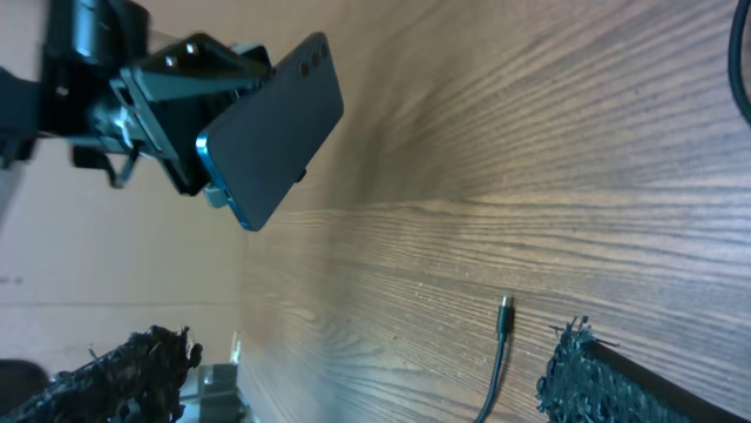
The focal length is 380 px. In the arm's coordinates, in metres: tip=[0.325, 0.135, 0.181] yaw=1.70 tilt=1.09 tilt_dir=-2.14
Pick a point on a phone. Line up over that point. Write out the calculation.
Phone: pixel (259, 142)
Going straight down, the gripper lands at: (674, 311)
Error right in the image ≈ -0.145 m
Error up in the image ≈ 0.100 m
Image right, in the arm's axes = (cos(yaw), sin(yaw)) = (cos(1.70), sin(1.70)) = (-0.129, 0.992)
Image up, in the arm's axes = (-sin(yaw), cos(yaw)) = (-0.992, -0.129)
Move = error right × image right + error up × image up = -0.145 × (-0.129, 0.992) + 0.100 × (-0.992, -0.129) = (-0.080, -0.157) m
Goal = tip + move = (0.325, 0.135) + (-0.080, -0.157) = (0.245, -0.022) m
Distance to move = √((-0.080)² + (-0.157)²) = 0.176 m
Lined up to begin with (within 0.02 m)? 0.176 ≥ 0.02, so no
